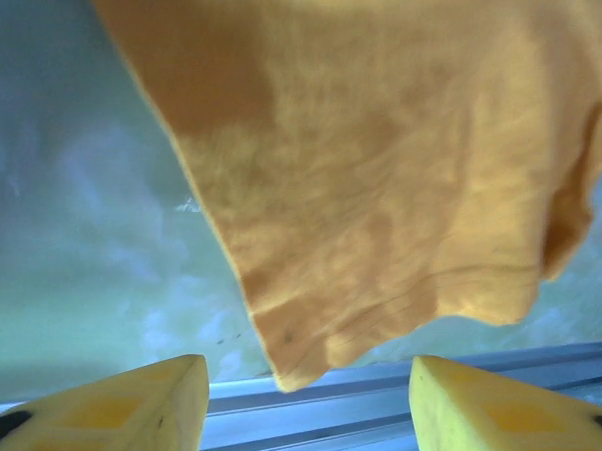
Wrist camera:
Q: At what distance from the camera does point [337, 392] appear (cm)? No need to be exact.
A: That's 18 centimetres.
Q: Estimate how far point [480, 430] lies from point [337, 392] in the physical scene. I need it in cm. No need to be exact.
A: Looks like 13 centimetres.
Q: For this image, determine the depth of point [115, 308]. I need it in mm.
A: That's 114 millimetres.
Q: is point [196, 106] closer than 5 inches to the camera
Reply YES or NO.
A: YES
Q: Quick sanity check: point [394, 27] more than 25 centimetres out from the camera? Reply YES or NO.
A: NO
